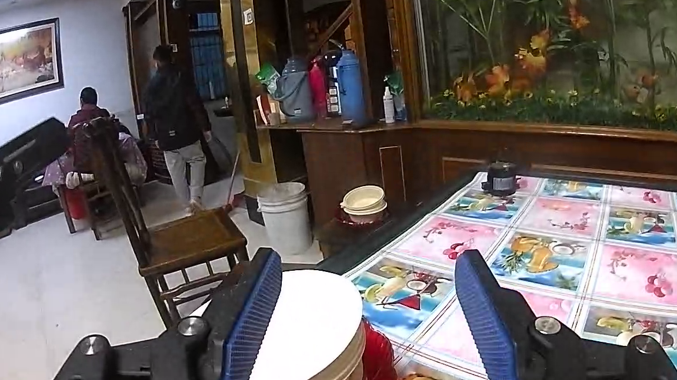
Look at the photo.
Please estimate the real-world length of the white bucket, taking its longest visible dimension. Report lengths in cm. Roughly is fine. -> It's about 43 cm long.
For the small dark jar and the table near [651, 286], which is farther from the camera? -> I think the small dark jar.
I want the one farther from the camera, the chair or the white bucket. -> It would be the white bucket.
